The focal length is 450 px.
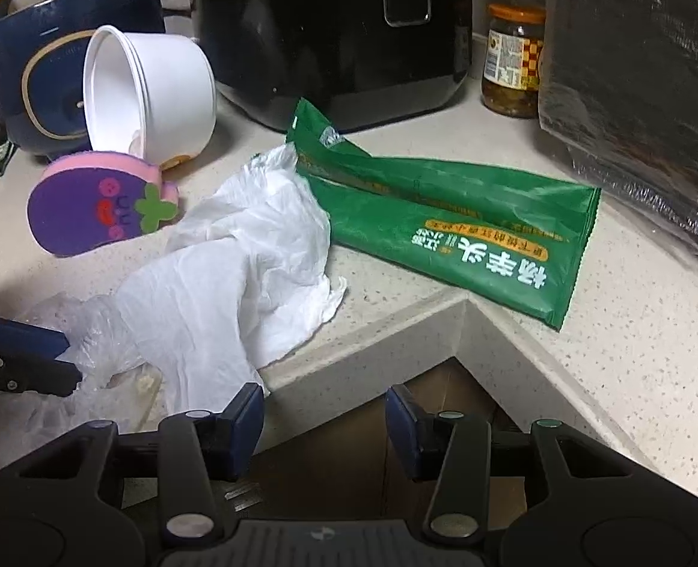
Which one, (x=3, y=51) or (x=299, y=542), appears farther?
(x=3, y=51)

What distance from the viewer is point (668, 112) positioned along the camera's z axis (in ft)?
0.722

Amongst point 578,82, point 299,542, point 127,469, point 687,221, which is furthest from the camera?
point 578,82

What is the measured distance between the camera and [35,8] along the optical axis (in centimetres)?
27.9

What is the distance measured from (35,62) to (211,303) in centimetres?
33.2

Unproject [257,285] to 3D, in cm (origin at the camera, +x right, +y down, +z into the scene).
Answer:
(-4.4, 0.1, 21.4)

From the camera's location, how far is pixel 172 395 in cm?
18.4

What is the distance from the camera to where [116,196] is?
0.271 meters

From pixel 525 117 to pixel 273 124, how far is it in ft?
0.847

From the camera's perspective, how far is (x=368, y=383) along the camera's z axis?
0.786 feet

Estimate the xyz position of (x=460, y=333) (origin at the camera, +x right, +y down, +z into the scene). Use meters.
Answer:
(0.065, 0.028, 0.252)

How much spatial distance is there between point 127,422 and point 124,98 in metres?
0.324

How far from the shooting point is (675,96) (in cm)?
21.0

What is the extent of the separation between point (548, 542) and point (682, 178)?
0.284m

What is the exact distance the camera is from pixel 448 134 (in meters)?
0.393

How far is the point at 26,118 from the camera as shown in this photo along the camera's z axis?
339mm

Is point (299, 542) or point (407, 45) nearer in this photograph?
point (299, 542)

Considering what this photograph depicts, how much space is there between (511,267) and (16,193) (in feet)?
1.559

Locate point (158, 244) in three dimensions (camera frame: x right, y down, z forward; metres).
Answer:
(-0.131, -0.027, 0.288)

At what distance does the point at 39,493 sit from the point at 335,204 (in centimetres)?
24.9

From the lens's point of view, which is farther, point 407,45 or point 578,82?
point 407,45

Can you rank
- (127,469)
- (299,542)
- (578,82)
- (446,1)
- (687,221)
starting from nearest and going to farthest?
(299,542) < (127,469) < (687,221) < (578,82) < (446,1)

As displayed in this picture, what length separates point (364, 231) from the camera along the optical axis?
26.5 centimetres
